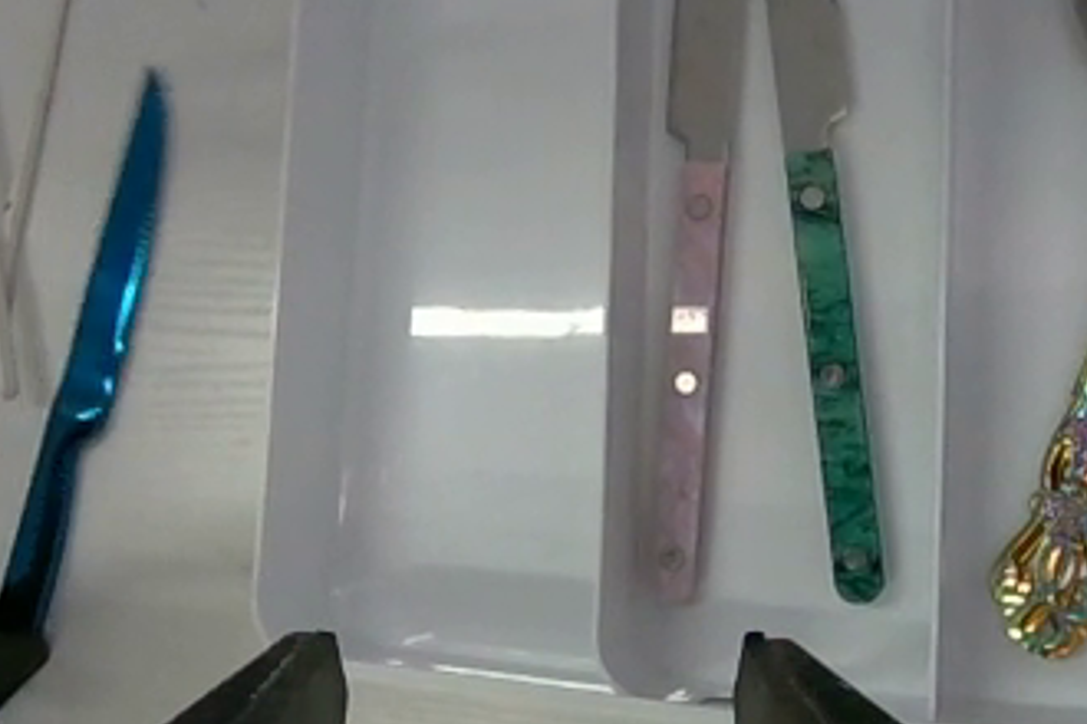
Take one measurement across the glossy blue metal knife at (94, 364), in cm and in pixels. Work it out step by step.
Real span ~ 17.4 cm
Endpoints: (22, 623), (167, 103)
Span in pixels = sqrt((167 - 22)**2 + (623 - 103)**2) = 540 px
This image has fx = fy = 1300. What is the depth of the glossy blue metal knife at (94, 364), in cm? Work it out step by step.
Distance = focal length * real span / span in pixels = 1300 * 17.4 / 540 = 41.9 cm
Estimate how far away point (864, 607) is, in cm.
33.3
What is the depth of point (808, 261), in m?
0.332
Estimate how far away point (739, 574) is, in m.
0.345
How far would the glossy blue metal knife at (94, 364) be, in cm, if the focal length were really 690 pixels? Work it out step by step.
Distance = focal length * real span / span in pixels = 690 * 17.4 / 540 = 22.2 cm
